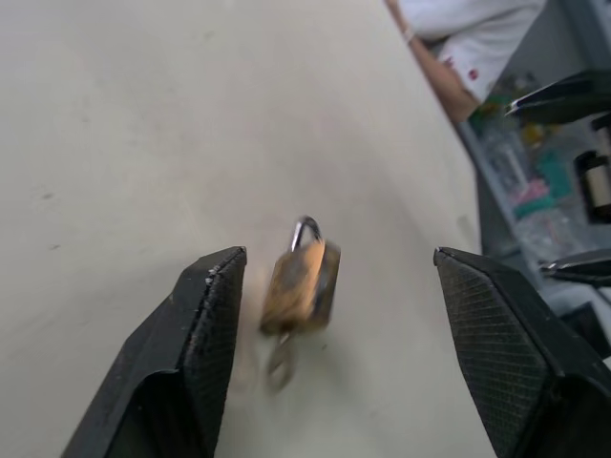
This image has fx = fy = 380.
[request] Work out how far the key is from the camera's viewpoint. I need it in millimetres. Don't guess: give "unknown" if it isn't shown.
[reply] 108 millimetres.
